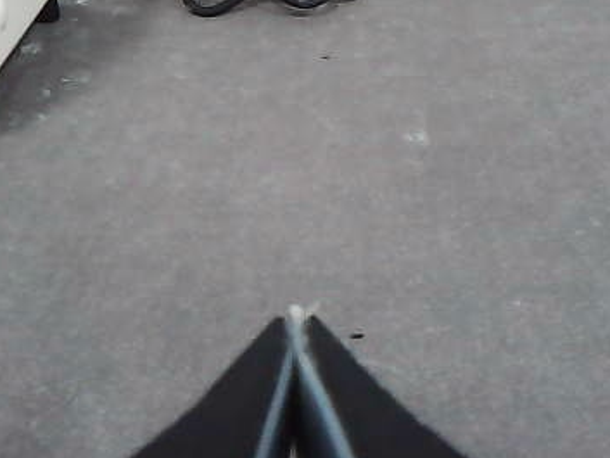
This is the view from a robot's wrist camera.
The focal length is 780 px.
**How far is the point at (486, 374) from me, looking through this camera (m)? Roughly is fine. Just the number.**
0.28

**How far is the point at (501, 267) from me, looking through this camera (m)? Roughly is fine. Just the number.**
0.33

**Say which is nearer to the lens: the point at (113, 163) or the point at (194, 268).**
point at (194, 268)

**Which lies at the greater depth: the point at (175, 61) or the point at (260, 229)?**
point at (175, 61)

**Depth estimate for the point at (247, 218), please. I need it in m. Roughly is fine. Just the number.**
0.35

